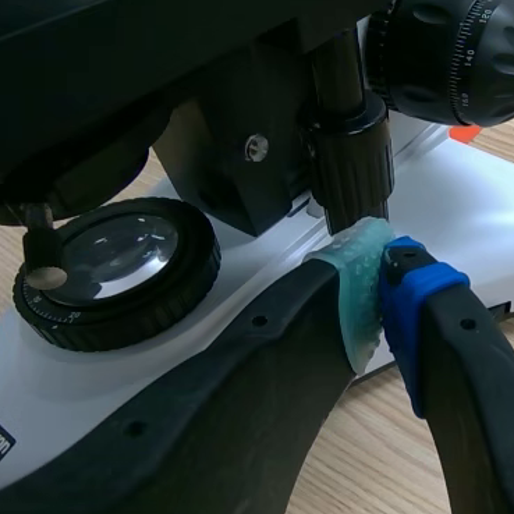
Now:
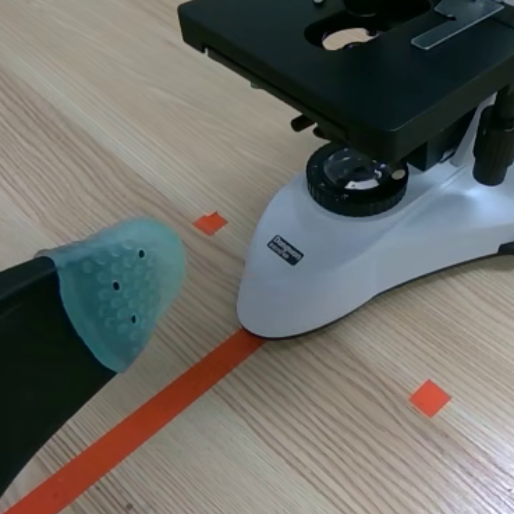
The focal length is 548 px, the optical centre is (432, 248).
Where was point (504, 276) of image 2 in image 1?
hidden
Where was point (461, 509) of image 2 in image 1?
out of view
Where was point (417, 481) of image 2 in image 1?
out of view
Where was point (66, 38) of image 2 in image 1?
out of view
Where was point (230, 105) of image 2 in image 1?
hidden
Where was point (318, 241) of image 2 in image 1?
[44, 409]
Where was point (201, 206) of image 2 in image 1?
out of view
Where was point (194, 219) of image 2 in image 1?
out of view
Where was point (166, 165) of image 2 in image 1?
out of view
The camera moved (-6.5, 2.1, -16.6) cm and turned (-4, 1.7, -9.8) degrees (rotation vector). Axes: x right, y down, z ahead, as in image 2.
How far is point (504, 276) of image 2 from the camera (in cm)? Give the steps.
In image 1: hidden, so can't triangulate
Depth by eye ~ 41.5 cm
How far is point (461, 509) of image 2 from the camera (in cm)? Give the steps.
In image 1: out of view, so can't triangulate
Depth by eye ~ 30.2 cm
